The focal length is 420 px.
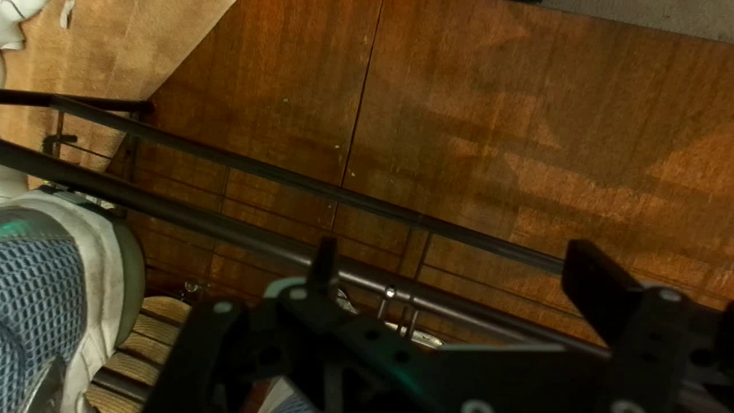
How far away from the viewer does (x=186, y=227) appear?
22.9 cm

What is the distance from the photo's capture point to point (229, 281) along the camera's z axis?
1.947ft

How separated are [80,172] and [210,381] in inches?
8.17

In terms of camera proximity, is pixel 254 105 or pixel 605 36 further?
pixel 254 105

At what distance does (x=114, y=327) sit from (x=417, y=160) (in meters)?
0.365

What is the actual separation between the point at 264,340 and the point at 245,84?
48.2 centimetres

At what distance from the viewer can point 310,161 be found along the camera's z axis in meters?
0.538

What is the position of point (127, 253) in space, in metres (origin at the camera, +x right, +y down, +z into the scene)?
(-0.129, 0.024, 0.224)

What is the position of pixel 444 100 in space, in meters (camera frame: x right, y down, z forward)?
(0.087, -0.126, 0.489)

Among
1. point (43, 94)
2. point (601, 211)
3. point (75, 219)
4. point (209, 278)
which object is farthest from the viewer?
point (209, 278)

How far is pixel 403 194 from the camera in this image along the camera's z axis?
52.3 centimetres

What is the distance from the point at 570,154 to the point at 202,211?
1.334 feet

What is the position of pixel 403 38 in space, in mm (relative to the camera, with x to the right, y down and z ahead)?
(39, -196, 484)

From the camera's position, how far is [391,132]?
510mm

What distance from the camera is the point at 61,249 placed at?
0.195 m

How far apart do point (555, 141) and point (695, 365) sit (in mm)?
402

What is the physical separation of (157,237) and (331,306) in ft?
1.882

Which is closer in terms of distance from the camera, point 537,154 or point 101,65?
point 537,154

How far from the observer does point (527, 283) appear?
1.687 feet

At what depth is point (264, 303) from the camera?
0.390 ft

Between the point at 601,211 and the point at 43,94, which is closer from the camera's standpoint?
the point at 43,94

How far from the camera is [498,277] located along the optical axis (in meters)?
0.520

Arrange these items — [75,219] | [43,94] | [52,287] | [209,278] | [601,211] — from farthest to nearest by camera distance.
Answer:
1. [209,278]
2. [601,211]
3. [43,94]
4. [75,219]
5. [52,287]
